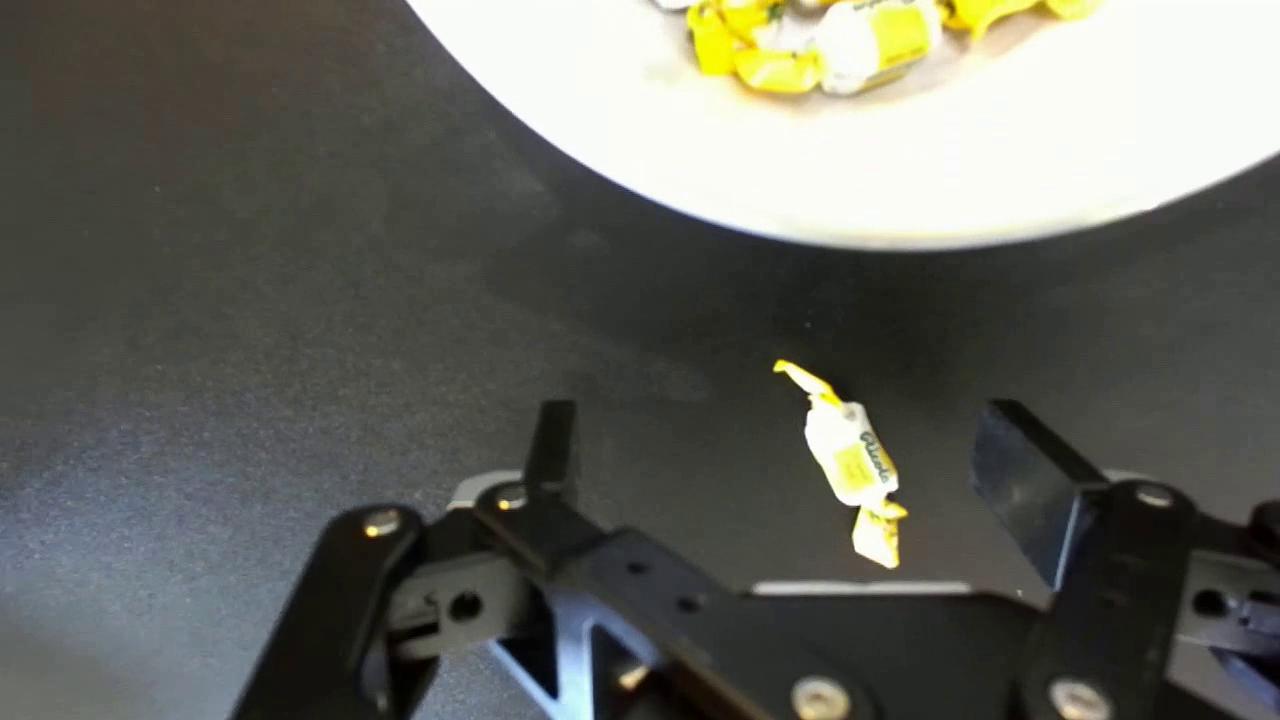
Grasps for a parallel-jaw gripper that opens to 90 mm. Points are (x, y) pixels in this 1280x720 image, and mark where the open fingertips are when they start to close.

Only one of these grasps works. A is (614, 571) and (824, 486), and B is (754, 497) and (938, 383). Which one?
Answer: B

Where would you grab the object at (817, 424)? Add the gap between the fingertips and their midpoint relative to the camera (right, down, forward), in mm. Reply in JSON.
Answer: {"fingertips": [[783, 491], [928, 433]], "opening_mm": 38, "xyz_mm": [52, 25, 182]}

